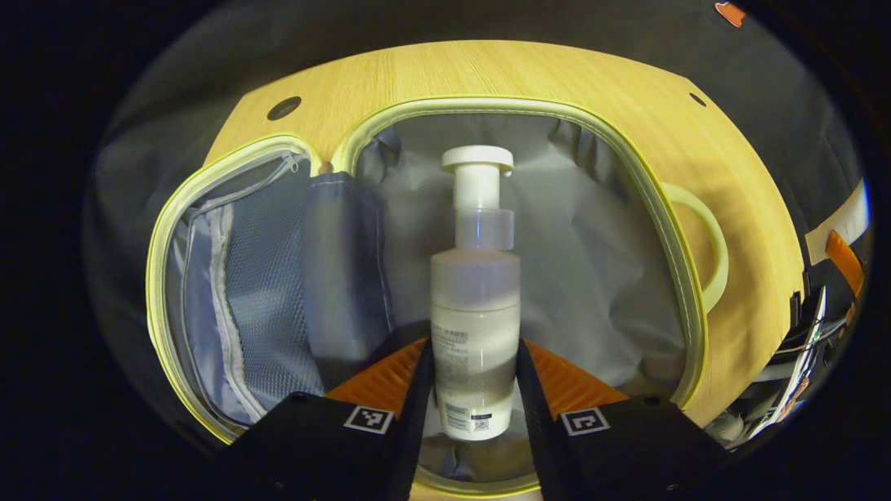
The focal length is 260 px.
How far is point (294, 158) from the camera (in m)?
0.171
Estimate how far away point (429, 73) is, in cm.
29.8
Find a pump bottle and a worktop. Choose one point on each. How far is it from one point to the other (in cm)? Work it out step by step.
Pump bottle: pixel (475, 326), depth ~ 11.3 cm
Worktop: pixel (477, 72), depth ~ 30.0 cm
Difference in the image plane ~ 31.5 cm
Depth difference = 30.0 - 11.3 = 18.7 cm
Distance = sqrt(difference in the image plane**2 + depth difference**2) = sqrt(31.5**2 + 18.7**2) = 36.6 cm
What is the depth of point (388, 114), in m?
0.180
